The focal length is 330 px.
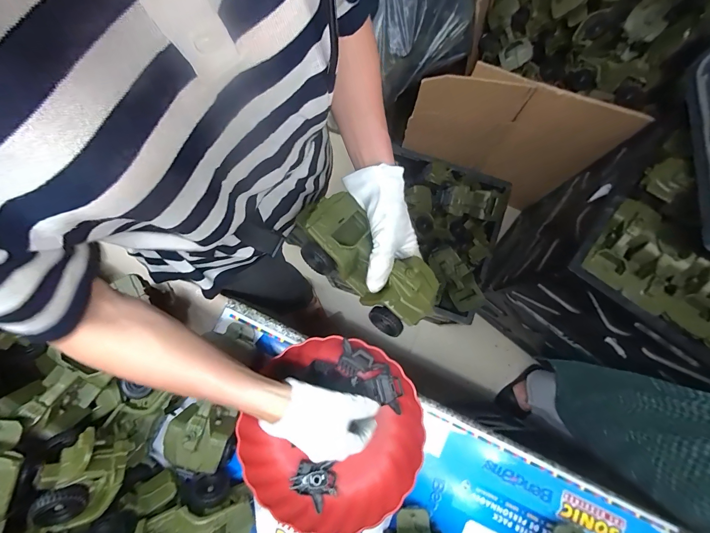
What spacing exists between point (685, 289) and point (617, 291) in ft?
0.56

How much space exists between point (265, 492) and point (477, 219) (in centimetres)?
80.5

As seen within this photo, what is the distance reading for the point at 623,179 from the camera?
639mm

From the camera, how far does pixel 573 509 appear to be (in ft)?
1.52

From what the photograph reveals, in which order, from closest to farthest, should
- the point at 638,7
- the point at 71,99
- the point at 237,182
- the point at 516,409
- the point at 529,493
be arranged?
1. the point at 71,99
2. the point at 237,182
3. the point at 529,493
4. the point at 638,7
5. the point at 516,409

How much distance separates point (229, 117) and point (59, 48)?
0.297 feet

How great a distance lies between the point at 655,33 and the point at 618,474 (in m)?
0.96

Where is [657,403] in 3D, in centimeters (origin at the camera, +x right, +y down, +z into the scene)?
(53.9, 24.4, 58.8)

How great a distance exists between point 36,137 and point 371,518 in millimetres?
502

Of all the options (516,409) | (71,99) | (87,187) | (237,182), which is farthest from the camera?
(516,409)

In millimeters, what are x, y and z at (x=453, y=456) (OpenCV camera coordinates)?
(144, 279, 486)

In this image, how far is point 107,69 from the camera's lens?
6.08 inches

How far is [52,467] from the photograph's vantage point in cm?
34.4

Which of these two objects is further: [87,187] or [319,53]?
[319,53]

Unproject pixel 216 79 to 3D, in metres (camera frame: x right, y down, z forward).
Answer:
(-0.081, -0.109, 0.193)

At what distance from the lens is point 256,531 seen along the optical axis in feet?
1.51

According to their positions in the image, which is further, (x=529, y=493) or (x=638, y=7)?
(x=638, y=7)

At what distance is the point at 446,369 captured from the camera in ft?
4.05

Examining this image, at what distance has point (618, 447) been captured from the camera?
674mm

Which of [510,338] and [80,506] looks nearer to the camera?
[80,506]

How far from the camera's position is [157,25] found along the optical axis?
156 mm

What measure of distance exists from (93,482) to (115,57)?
415 mm

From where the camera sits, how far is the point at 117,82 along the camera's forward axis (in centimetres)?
16.0
